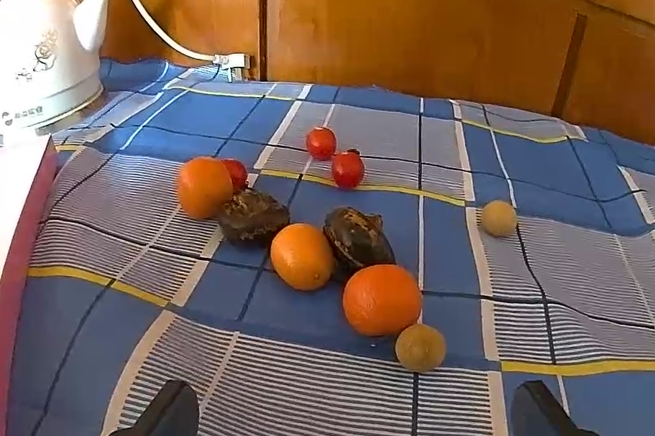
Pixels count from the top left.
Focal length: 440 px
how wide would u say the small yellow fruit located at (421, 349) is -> Edge to edge, the small yellow fruit located at (421, 349) spans 1.0 inches.
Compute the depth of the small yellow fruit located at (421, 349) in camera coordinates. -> The camera is separated from the small yellow fruit located at (421, 349) by 8.2 inches.
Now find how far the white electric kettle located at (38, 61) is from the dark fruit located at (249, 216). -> Going straight from the dark fruit located at (249, 216) to the white electric kettle located at (38, 61) covers 12.7 inches.
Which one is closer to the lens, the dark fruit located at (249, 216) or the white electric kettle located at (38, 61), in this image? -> Between the white electric kettle located at (38, 61) and the dark fruit located at (249, 216), the nearer to the camera turns out to be the dark fruit.
